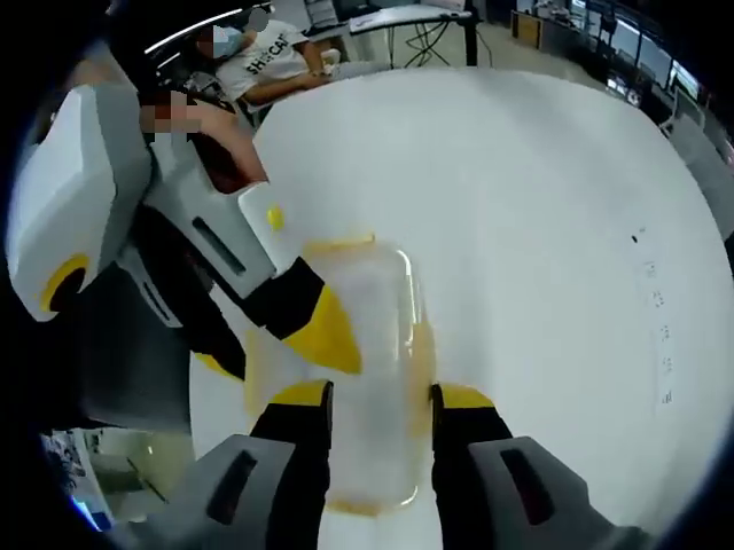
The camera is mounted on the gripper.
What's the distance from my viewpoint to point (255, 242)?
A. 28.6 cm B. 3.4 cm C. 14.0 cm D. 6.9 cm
D
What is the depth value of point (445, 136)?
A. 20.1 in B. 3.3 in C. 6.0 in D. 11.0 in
D
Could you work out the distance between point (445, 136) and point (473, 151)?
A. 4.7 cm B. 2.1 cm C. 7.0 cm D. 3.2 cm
A
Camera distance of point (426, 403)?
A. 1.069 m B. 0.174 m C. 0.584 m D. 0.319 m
B
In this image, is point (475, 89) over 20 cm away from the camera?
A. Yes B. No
A
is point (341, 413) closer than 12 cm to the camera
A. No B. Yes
A
